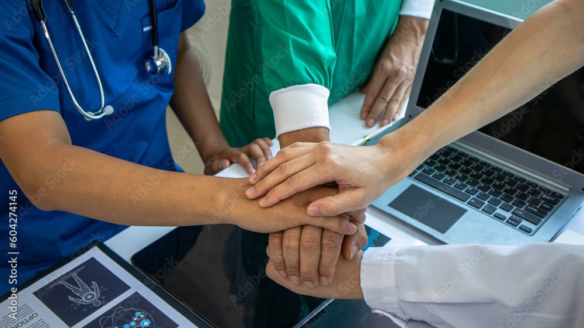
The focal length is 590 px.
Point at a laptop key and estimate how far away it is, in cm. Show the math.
Location: (443, 187)
Opposite edges: (416, 175), (468, 199)
Size in the image = sqrt((468 - 416)^2 + (199 - 175)^2) = 57 px
True size ≈ 9.0 cm
Depth = focal length * true size / size in the image = 590 * 9.0 / 57 = 93.2 cm
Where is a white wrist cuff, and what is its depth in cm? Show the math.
Location: (300, 107)
Opposite edges: (274, 113), (327, 100)
Size in the image = sqrt((327 - 274)^2 + (113 - 100)^2) = 55 px
True size ≈ 9.1 cm
Depth = focal length * true size / size in the image = 590 * 9.1 / 55 = 97.6 cm
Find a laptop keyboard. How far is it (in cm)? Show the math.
Location: (489, 188)
Opposite edges: (423, 162), (551, 211)
Size in the image = sqrt((551 - 423)^2 + (211 - 162)^2) = 137 px
True size ≈ 21.3 cm
Depth = focal length * true size / size in the image = 590 * 21.3 / 137 = 91.7 cm
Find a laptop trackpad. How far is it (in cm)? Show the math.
Location: (427, 209)
Opposite edges: (396, 197), (458, 219)
Size in the image = sqrt((458 - 396)^2 + (219 - 197)^2) = 66 px
True size ≈ 9.9 cm
Depth = focal length * true size / size in the image = 590 * 9.9 / 66 = 88.5 cm
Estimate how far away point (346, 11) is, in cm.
109.4
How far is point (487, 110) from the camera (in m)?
0.864
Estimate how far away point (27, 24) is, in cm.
83.2
